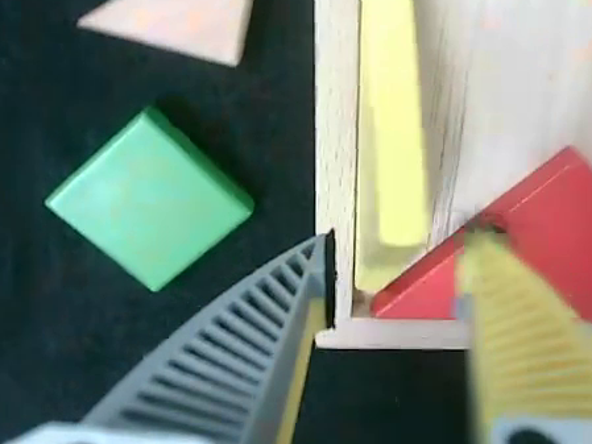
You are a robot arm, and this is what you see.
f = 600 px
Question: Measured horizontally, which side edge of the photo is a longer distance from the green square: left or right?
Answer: right

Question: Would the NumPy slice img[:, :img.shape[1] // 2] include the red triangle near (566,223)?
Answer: no

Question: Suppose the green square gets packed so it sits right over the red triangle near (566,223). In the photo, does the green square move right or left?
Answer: right

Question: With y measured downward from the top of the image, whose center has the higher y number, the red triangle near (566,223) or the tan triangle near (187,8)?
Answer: the red triangle

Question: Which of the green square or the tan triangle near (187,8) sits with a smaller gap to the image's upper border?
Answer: the tan triangle

